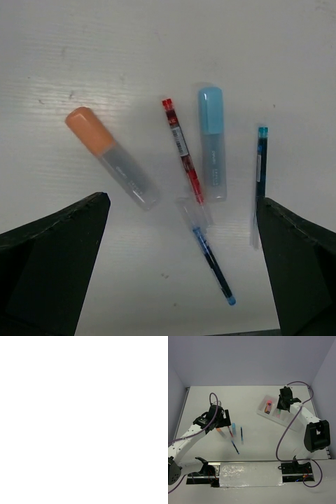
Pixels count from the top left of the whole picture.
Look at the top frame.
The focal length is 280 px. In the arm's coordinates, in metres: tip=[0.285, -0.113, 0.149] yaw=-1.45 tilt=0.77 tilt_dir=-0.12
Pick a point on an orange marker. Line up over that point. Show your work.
Orange marker: pixel (108, 156)
Where the gripper would land: (156, 167)
Offset right in the image ~ -0.047 m
Offset up in the image ~ 0.013 m
Image right, in the arm's axes = (cos(yaw), sin(yaw)) = (cos(-1.45), sin(-1.45)) = (0.121, -0.993)
Image up, in the arm's axes = (-sin(yaw), cos(yaw)) = (0.993, 0.121)
Move = offset right * image right + offset up * image up = -0.047 * (0.121, -0.993) + 0.013 * (0.993, 0.121) = (0.007, 0.048) m
Goal = tip + move = (0.285, -0.113) + (0.007, 0.048) = (0.292, -0.065) m
Length of the move = sqrt(0.007**2 + 0.048**2) = 0.049 m
Lined up before moving (within 0.02 m)? 0.049 >= 0.02, so no
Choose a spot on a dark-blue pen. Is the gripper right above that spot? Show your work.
Dark-blue pen: pixel (261, 161)
Where the gripper would land: (156, 167)
Offset right in the image ~ 0.113 m
Offset up in the image ~ 0.005 m
Image right, in the arm's axes = (cos(yaw), sin(yaw)) = (cos(-1.45), sin(-1.45)) = (0.121, -0.993)
Image up, in the arm's axes = (-sin(yaw), cos(yaw)) = (0.993, 0.121)
Move = offset right * image right + offset up * image up = 0.113 * (0.121, -0.993) + 0.005 * (0.993, 0.121) = (0.019, -0.112) m
Goal = tip + move = (0.285, -0.113) + (0.019, -0.112) = (0.304, -0.225) m
Length of the move = sqrt(0.019**2 + (-0.112)**2) = 0.114 m
Lined up (within 0.02 m)? 0.114 >= 0.02, so no
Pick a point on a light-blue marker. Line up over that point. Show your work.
Light-blue marker: pixel (212, 140)
Where the gripper would land: (156, 167)
Offset right in the image ~ 0.055 m
Offset up in the image ~ 0.029 m
Image right, in the arm's axes = (cos(yaw), sin(yaw)) = (cos(-1.45), sin(-1.45)) = (0.121, -0.993)
Image up, in the arm's axes = (-sin(yaw), cos(yaw)) = (0.993, 0.121)
Move = offset right * image right + offset up * image up = 0.055 * (0.121, -0.993) + 0.029 * (0.993, 0.121) = (0.035, -0.051) m
Goal = tip + move = (0.285, -0.113) + (0.035, -0.051) = (0.320, -0.164) m
Length of the move = sqrt(0.035**2 + (-0.051)**2) = 0.062 m
Lined up before moving (within 0.02 m)? 0.062 >= 0.02, so no
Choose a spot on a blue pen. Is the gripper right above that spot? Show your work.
Blue pen: pixel (213, 262)
Where the gripper would land: (156, 167)
Offset right in the image ~ 0.062 m
Offset up in the image ~ -0.109 m
Image right, in the arm's axes = (cos(yaw), sin(yaw)) = (cos(-1.45), sin(-1.45)) = (0.121, -0.993)
Image up, in the arm's axes = (-sin(yaw), cos(yaw)) = (0.993, 0.121)
Move = offset right * image right + offset up * image up = 0.062 * (0.121, -0.993) + (-0.109) * (0.993, 0.121) = (-0.101, -0.075) m
Goal = tip + move = (0.285, -0.113) + (-0.101, -0.075) = (0.184, -0.188) m
Length of the move = sqrt((-0.101)**2 + (-0.075)**2) = 0.126 m
Lined up (within 0.02 m)? 0.126 >= 0.02, so no
